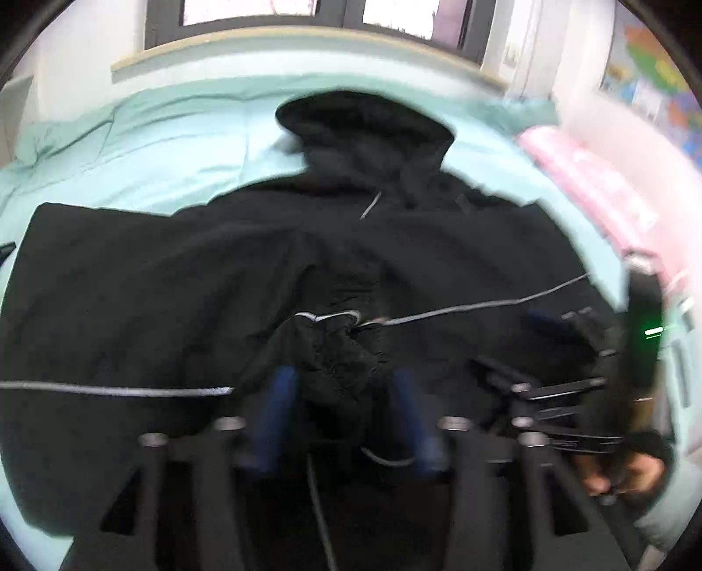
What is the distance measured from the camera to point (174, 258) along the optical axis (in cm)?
15.9

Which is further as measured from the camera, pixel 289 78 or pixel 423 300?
pixel 289 78

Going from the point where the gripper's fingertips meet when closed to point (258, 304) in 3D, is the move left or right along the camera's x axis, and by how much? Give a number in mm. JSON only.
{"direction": "left", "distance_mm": 53}

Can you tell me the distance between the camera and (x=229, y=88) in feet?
1.835

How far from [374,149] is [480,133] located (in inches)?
22.80

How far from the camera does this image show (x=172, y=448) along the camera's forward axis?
0.198 feet

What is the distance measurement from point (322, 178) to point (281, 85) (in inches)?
25.16

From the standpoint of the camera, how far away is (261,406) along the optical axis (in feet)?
0.280

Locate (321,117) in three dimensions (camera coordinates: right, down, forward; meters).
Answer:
(-0.038, -0.273, 0.343)

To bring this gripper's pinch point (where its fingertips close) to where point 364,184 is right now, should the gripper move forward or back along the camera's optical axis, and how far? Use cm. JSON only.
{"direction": "forward", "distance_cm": 13.8}

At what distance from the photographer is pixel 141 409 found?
106 millimetres

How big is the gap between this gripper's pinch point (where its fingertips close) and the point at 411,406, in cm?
5.1

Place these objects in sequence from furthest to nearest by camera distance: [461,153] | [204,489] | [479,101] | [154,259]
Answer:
[479,101], [461,153], [154,259], [204,489]

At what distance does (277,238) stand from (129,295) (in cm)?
11.3

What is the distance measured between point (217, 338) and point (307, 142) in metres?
0.300

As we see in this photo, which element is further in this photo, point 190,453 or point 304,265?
point 304,265

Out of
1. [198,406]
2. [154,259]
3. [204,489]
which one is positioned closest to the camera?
[204,489]

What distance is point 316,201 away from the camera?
25.2 centimetres

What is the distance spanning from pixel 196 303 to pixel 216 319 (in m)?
0.017

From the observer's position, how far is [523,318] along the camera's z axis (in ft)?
0.576

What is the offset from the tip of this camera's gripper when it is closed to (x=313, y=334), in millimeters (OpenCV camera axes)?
(-17, -16, 12)

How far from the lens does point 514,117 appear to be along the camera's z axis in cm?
62.5

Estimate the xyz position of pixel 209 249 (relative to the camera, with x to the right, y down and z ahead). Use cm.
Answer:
(-9.4, -3.3, 16.7)

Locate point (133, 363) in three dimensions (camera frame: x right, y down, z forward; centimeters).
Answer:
(-12.3, 3.7, 11.7)

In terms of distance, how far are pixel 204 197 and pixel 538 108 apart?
1.030 m

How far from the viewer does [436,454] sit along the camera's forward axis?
6.2 cm

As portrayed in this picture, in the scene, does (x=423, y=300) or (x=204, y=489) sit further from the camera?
(x=423, y=300)
